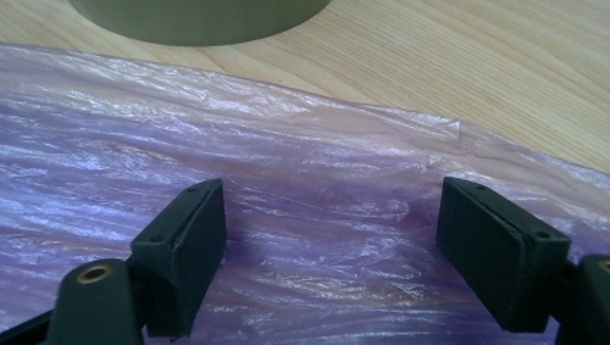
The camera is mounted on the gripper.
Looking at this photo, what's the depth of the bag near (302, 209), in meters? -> around 0.113 m
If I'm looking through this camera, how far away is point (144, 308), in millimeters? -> around 62 mm
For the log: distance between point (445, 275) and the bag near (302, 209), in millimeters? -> around 50 mm
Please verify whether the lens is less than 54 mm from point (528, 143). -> no
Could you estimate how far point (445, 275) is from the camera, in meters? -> around 0.092 m
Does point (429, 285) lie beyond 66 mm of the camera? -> yes
